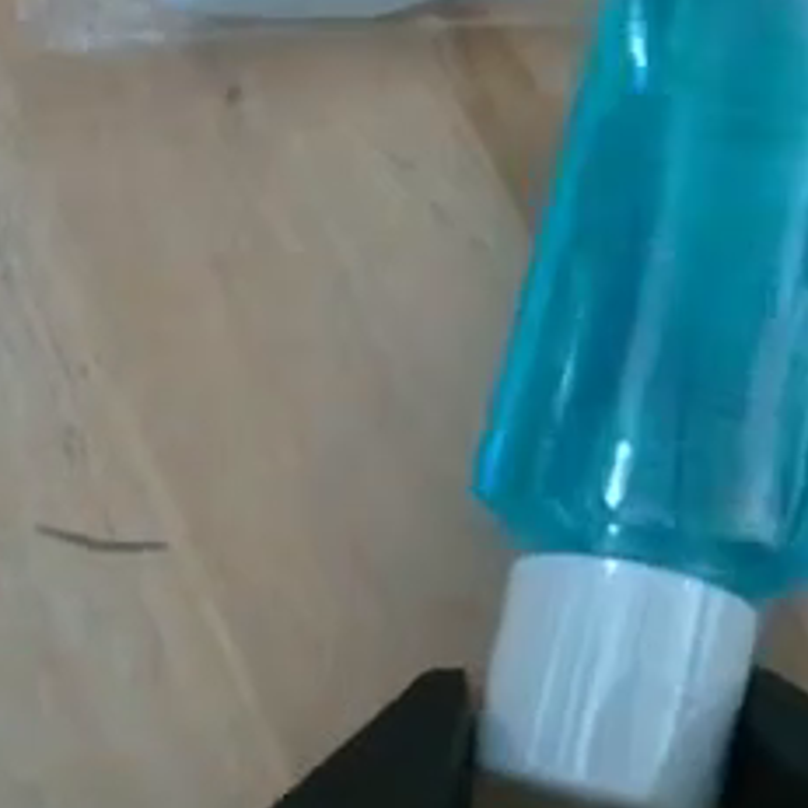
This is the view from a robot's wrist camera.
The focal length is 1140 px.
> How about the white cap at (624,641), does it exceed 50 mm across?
No
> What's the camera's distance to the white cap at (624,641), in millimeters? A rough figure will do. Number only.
90
